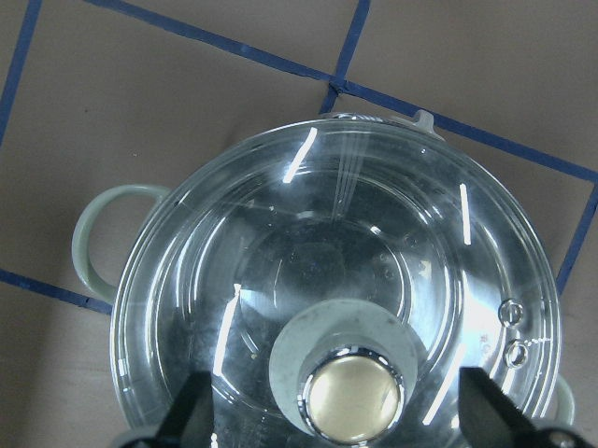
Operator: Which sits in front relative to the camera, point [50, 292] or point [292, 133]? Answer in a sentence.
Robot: Point [292, 133] sits closer.
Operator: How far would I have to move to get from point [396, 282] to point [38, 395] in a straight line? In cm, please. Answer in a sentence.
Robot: That's roughly 31.8 centimeters.
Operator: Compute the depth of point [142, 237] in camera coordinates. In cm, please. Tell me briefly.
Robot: Depth: 23.1 centimeters.
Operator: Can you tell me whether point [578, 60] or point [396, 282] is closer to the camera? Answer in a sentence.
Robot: I'd say point [396, 282].
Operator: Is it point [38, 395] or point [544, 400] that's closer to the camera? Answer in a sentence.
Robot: That would be point [544, 400].
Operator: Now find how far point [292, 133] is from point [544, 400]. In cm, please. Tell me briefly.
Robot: Estimated: 20.0 centimeters.
